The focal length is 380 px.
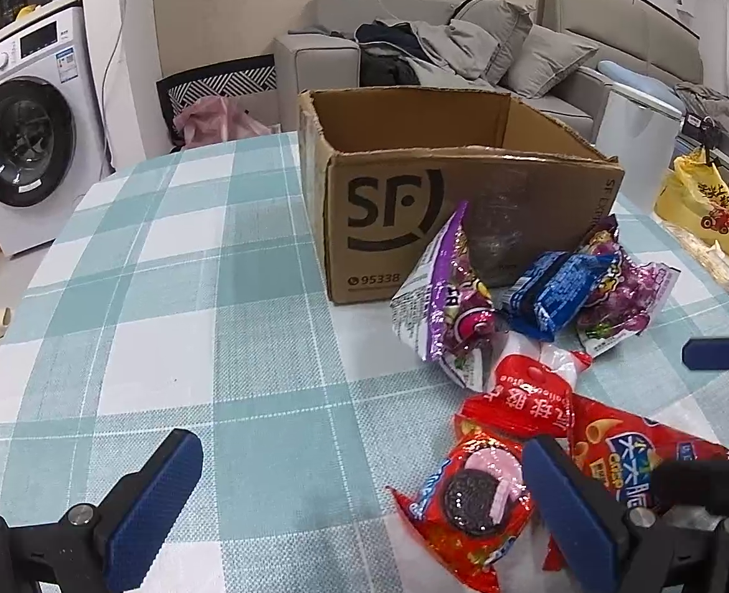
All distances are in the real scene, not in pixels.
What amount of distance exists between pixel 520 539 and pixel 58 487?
12.32 inches

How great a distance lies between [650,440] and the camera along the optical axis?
0.153 metres

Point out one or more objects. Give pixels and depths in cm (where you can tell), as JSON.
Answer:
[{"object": "SF cardboard box", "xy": [434, 206], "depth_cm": 28.0}, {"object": "red-and-white pouch", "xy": [533, 386], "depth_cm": 23.0}, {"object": "yellow bag", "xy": [708, 212]}, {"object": "desk", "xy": [172, 331], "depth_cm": 30.7}, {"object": "red cookie packet", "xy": [470, 504], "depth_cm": 16.7}, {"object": "blue packet", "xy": [558, 293], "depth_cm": 25.7}]

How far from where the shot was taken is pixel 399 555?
0.600 ft

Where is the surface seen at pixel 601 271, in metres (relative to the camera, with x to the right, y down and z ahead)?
(0.185, -0.023, 0.260)

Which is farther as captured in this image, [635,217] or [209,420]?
[635,217]

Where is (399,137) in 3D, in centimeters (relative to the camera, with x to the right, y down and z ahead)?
(4.2, -19.2, 43.3)

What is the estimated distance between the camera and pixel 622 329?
28.6 cm

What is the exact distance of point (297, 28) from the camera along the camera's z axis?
5.390 ft

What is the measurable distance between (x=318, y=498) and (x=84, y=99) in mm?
1576

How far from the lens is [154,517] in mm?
72

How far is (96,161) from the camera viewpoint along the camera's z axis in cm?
129.4

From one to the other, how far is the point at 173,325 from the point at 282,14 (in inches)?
77.65

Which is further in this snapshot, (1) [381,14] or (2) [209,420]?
(1) [381,14]

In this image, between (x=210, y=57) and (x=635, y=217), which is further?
(x=210, y=57)

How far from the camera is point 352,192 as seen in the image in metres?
0.260

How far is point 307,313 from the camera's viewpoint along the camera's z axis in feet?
1.074

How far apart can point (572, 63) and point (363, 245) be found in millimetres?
2148
